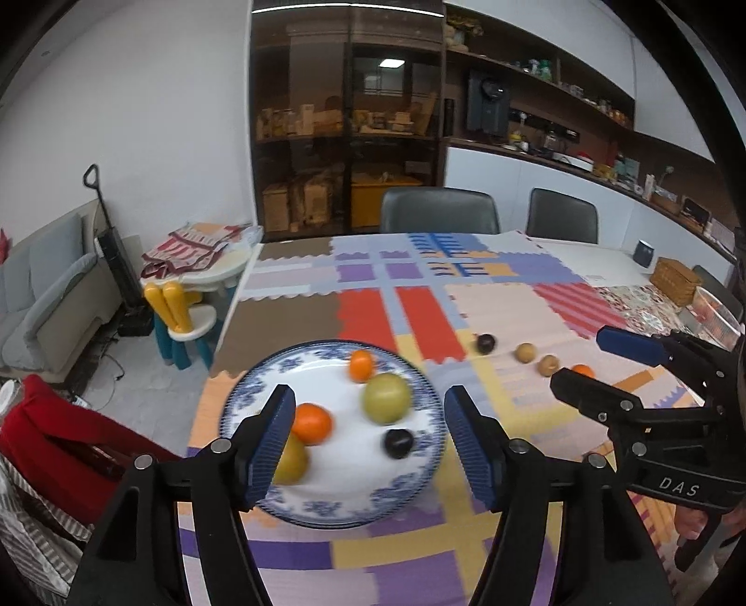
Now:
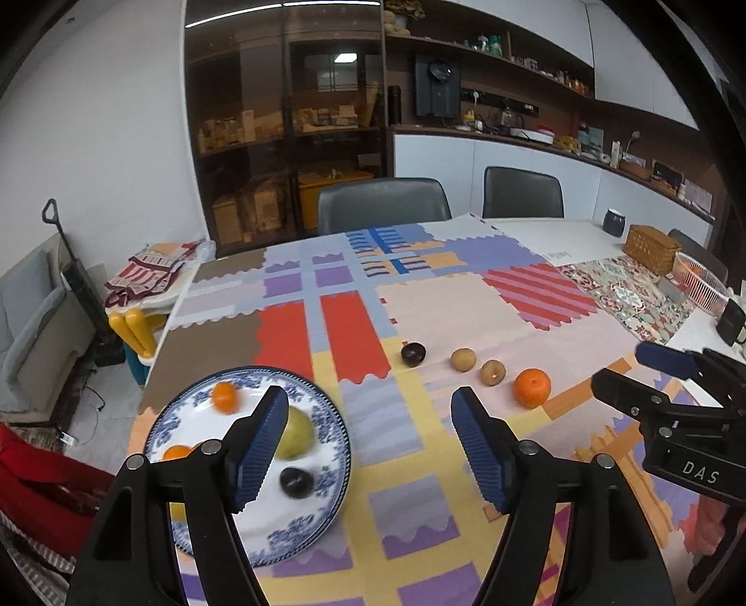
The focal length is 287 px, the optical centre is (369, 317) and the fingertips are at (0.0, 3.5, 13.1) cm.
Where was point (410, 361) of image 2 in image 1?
[484, 349]
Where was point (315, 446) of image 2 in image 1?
[410, 413]
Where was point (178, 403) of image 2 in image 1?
[262, 368]
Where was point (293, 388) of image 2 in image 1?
[384, 362]
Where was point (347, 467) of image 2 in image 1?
[443, 431]
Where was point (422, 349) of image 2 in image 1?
[493, 340]
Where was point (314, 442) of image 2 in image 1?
[408, 409]
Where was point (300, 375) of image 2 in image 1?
[391, 352]
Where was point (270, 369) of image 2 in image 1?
[360, 344]
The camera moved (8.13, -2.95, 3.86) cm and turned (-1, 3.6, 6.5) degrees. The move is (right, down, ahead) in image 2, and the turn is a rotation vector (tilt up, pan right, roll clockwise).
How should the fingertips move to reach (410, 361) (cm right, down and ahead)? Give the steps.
In image 1: (484, 349)
Lens distortion: too large to triangulate
Depth by eye ~ 30.9 cm
Right of the camera = (x - centre x) * depth / focal length = (410 - 369) * 30.9 / 287 = 4.4 cm
Down from the camera = (y - centre y) * depth / focal length = (361 - 317) * 30.9 / 287 = 4.7 cm
Offset = (right, down, depth) - fingertips = (4.4, 4.7, 30.9) - (0.0, 3.5, 13.1) = (4.4, 1.2, 17.8) cm
Is that point where the fingertips would close? no
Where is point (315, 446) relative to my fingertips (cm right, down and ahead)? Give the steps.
In image 1: (410, 413)
Lens distortion: too large to triangulate
Depth by eye ~ 23.4 cm
Right of the camera ~ -4.8 cm
Down from the camera ~ 11.5 cm
Offset = (right, down, depth) - fingertips = (-4.8, 11.5, 23.4) - (0.0, 3.5, 13.1) = (-4.8, 8.0, 10.3) cm
Is that point where the fingertips would close? no
